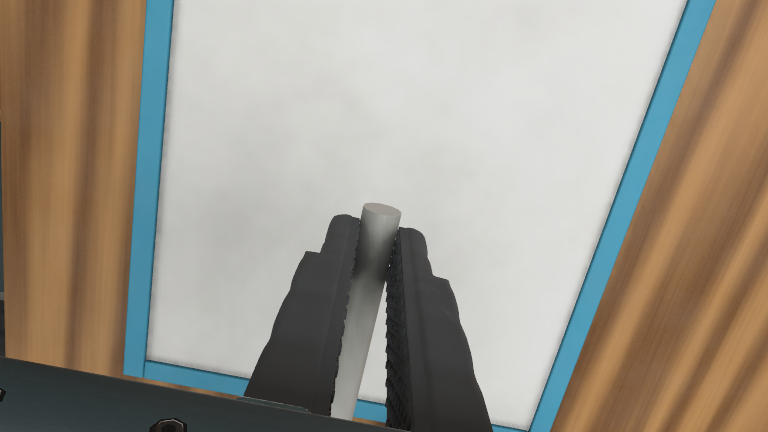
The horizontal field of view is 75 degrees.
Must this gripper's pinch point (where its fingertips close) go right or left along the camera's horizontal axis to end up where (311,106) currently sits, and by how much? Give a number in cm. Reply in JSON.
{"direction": "left", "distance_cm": 4.9}

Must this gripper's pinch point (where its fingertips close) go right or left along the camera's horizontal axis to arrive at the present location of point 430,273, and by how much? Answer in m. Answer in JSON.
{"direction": "right", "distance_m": 0.020}

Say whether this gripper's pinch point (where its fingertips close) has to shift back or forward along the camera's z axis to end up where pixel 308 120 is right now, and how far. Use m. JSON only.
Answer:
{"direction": "forward", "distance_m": 0.162}

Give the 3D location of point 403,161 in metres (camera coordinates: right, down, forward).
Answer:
(0.015, -0.041, 0.379)

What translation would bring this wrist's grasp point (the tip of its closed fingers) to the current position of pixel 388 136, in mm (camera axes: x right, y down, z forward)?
(8, -73, 165)

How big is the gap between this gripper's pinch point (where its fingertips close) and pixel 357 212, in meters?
0.18

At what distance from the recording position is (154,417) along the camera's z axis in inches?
2.68

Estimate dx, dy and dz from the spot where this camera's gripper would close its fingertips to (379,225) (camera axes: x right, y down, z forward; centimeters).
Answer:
(0.3, -1.0, -1.2)

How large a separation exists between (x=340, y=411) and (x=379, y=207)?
9.3 cm

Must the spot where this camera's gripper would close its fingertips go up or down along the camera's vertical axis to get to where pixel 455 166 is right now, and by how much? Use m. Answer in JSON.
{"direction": "up", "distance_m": 0.051}

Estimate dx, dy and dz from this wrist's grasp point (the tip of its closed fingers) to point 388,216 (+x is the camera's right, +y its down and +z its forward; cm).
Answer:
(0.6, -1.3, -1.3)

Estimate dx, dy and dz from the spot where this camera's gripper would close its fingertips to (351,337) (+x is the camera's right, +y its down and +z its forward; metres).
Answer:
(-0.009, 0.038, 0.002)

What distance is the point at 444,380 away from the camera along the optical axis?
0.356 feet

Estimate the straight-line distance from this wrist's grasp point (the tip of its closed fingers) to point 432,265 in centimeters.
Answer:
20.3

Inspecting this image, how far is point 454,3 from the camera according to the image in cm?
34.4

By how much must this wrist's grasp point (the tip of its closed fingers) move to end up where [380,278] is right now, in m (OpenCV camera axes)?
(0.003, 0.012, -0.004)

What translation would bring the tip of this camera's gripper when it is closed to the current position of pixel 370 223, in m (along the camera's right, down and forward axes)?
(-0.001, -0.010, -0.012)

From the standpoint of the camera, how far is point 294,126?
37.1 centimetres
